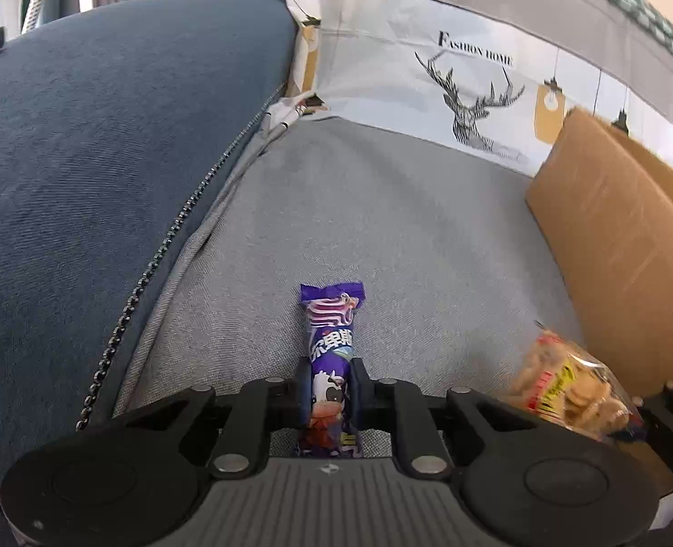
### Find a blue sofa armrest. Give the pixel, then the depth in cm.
(x=92, y=162), 9.9 cm

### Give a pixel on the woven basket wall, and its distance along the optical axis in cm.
Not in frame

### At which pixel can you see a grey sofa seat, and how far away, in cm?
(x=386, y=218), 26.8 cm

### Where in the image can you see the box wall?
(x=613, y=244)

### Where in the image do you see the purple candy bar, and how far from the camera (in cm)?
(x=331, y=344), 14.6 cm

